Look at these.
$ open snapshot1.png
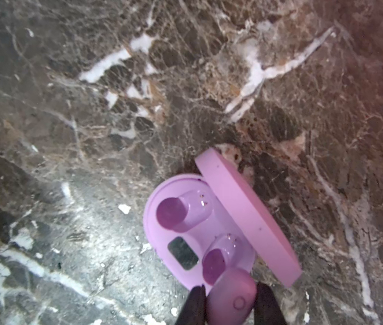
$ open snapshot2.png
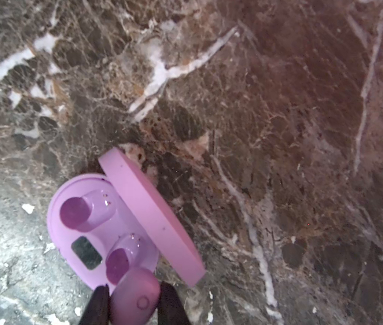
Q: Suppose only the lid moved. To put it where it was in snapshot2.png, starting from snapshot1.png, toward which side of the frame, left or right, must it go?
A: left
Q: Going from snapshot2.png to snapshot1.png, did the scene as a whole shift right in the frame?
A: yes
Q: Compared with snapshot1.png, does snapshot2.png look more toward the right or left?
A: right
